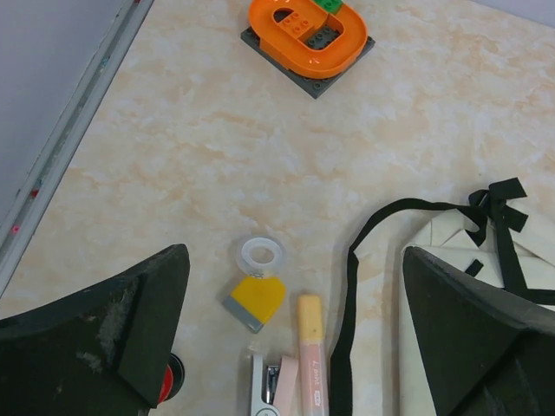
- The tape dispenser @ 259,282: more than 60 cm from the lens or not?
- no
- From the camera's point of view, is the stapler @ 270,386 more than 80 cm away?
- no
- For the pink pen @ 311,351 and point 541,186, whose distance to the camera is larger? Reply in plain English.
- Farther: point 541,186
- Less than 5.9 cm between the lens and point 411,260?
- no
- What's the camera's distance to point 491,100? I need it in cm. Reply in plain English.
- 49.8 cm.
